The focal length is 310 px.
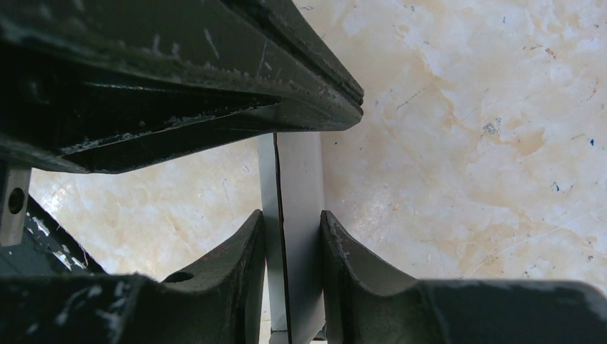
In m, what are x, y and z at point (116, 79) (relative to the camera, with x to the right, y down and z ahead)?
(-0.038, -0.019, 0.062)

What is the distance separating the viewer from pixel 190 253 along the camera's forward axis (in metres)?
0.219

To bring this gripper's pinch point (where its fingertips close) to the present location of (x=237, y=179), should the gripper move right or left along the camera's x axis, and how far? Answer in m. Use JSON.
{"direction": "left", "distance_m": 0.041}

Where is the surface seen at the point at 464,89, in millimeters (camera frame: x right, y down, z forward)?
(101, -53, 193)

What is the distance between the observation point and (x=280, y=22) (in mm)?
60

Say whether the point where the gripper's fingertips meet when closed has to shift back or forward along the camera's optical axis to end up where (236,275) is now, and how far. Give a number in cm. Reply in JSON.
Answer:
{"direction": "back", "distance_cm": 7.1}

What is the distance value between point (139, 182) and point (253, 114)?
0.168 meters

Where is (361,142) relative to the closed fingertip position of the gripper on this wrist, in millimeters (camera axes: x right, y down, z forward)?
(41, -41, 52)

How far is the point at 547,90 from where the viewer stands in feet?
0.623

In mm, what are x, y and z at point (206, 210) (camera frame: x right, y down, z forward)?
(-67, 25, 214)

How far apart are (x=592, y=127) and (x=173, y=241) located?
28.5 cm

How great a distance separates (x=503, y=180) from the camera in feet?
0.652

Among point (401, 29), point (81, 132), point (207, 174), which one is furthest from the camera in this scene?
point (207, 174)

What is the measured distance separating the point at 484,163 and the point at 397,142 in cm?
5.8

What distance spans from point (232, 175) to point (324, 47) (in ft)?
0.478

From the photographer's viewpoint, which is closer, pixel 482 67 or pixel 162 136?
pixel 162 136

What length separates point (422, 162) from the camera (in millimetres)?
201

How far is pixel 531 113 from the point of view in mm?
192

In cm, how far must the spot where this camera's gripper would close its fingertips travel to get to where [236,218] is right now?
7.8

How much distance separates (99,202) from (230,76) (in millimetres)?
219

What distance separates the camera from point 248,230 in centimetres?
11.3

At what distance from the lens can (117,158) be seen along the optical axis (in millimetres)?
84

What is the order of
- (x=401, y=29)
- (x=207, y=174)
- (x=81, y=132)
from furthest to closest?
(x=207, y=174)
(x=401, y=29)
(x=81, y=132)

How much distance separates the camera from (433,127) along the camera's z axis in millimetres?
197

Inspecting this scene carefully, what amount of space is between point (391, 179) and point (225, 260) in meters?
0.143

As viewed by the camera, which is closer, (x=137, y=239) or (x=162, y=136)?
(x=162, y=136)

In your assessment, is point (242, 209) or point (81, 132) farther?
point (242, 209)
